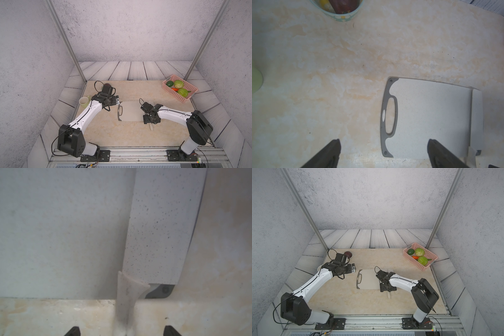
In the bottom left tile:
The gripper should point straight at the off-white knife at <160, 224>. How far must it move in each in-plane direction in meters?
Correction is 0.035m right and 0.075m up.

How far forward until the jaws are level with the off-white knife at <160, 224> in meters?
0.042m.

